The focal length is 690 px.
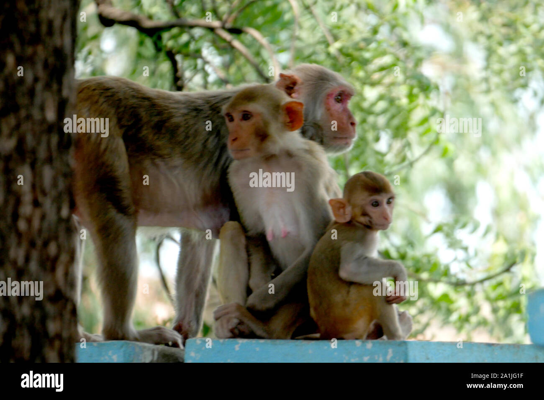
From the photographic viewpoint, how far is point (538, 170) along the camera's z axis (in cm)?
949

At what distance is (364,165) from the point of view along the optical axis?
5.49 metres

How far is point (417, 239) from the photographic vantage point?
7867mm

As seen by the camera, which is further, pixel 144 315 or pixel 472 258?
pixel 144 315

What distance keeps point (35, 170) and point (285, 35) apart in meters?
4.97

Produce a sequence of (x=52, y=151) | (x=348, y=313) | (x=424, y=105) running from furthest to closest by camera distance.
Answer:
1. (x=424, y=105)
2. (x=348, y=313)
3. (x=52, y=151)

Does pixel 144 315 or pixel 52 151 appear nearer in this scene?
pixel 52 151

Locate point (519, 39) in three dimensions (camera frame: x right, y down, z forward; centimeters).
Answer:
(247, -160, 691)

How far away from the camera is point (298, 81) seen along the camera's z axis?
389 cm

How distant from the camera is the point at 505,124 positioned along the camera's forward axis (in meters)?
9.48

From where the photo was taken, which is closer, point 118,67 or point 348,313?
point 348,313

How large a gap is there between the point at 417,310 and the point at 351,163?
1.41 m

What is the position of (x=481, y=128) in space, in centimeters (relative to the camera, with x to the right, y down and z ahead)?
(275, -94, 909)

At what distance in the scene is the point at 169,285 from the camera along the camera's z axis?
326 inches

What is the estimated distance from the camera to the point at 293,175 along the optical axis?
10.7ft

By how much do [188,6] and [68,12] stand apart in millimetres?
4751

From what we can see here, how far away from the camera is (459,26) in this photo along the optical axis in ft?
31.0

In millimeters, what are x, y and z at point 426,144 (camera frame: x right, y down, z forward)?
(1652, -588, 7383)

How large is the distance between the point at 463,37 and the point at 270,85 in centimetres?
675

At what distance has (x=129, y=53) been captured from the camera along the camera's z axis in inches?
267

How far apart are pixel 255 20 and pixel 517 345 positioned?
13.0 ft

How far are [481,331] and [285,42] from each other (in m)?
4.84

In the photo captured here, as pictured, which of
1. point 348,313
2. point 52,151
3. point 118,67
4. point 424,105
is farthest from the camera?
point 118,67
